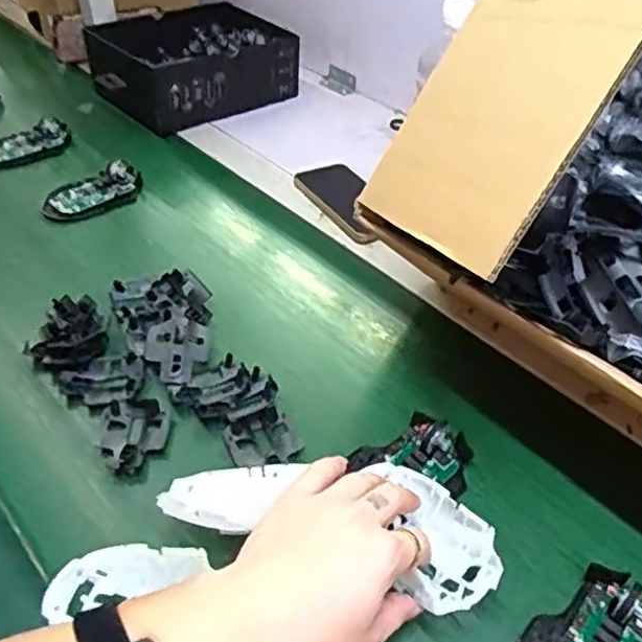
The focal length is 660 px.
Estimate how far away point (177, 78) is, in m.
0.92
